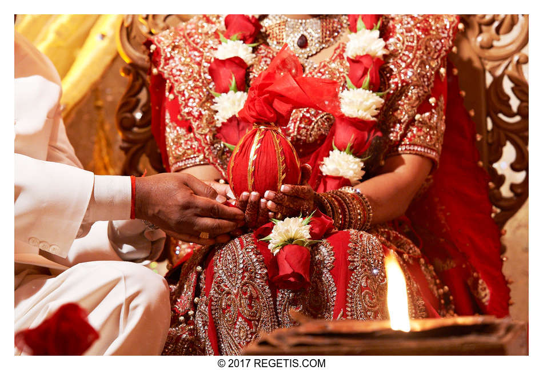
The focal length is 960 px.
Estimate the distance between the camera and the red and gold blouse sleeve at (x=185, y=94).
=> approx. 1.75 m
Checking: how far is the white sleeve cuff at (x=110, y=199) from my camera right now?
=> approx. 1.40 m
whats closer to the camera point (x=139, y=310) or the floral garland at (x=350, y=98)
=> point (x=139, y=310)
What's the depth of the red wrapped coconut in this frame?
=> approx. 1.47 m
How far is point (x=286, y=91) from where the picture was taken?
=> approx. 1.44 m
What's the distance from my viewpoint to point (x=70, y=75)?
=> approx. 1.92 m
I'm wondering how far the floral garland at (x=350, y=98) is from the red wrapped coconut at (x=266, y=120).
=> approx. 0.25 m
